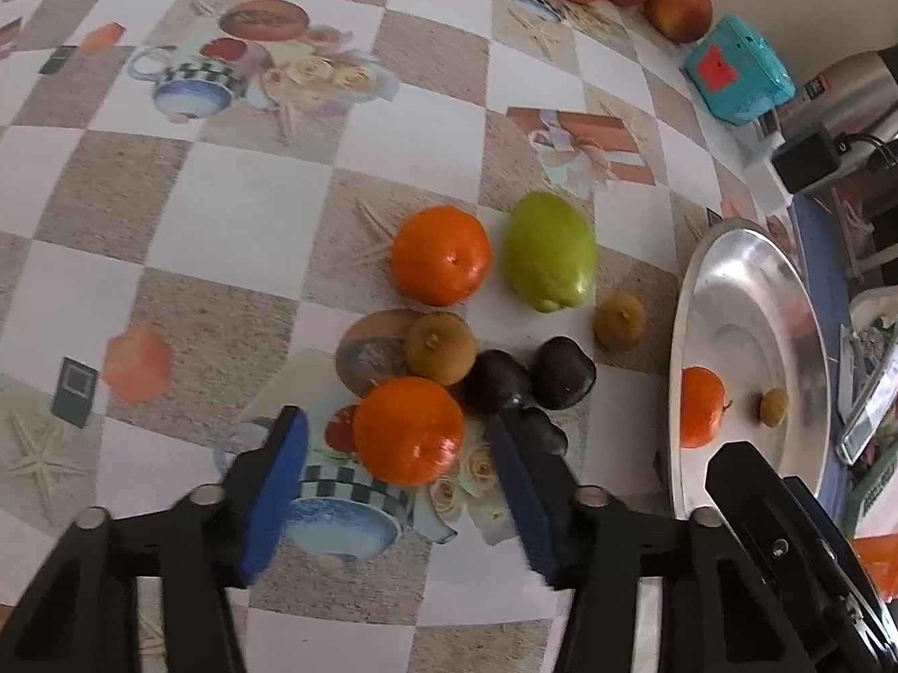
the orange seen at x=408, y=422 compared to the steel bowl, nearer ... The orange.
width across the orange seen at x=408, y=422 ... 3.5 centimetres.
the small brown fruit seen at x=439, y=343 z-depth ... 14.1 centimetres.
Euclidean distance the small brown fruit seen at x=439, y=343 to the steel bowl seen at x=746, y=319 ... 24.0 centimetres.
